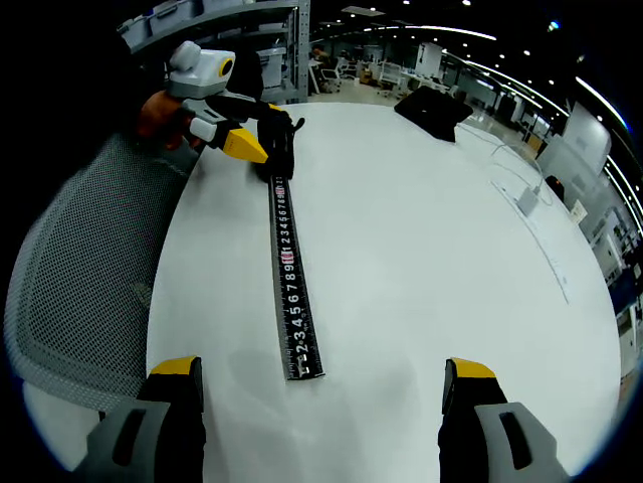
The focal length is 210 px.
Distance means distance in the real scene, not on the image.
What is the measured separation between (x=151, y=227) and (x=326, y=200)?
0.244 m

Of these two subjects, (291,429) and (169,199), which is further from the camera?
(169,199)

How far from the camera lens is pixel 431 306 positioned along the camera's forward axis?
16.6 cm

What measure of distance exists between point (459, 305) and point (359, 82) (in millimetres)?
4913

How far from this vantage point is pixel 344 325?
0.158 meters

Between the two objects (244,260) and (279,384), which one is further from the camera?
(244,260)

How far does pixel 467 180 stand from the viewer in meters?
0.281

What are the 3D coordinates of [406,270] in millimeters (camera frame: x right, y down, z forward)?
(77, 14, 186)

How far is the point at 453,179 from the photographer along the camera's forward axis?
276 mm

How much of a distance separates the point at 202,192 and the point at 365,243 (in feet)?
0.720

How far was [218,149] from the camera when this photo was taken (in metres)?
0.319

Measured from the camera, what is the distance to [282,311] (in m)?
0.150

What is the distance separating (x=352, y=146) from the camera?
0.309 metres

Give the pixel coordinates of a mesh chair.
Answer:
(81, 282)

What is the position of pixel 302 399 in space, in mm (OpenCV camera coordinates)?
(-14, 102, 125)

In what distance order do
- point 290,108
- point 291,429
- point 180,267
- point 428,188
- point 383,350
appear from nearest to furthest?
point 291,429
point 383,350
point 180,267
point 428,188
point 290,108

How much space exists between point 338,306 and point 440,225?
0.154 metres

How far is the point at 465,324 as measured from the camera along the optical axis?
155 millimetres
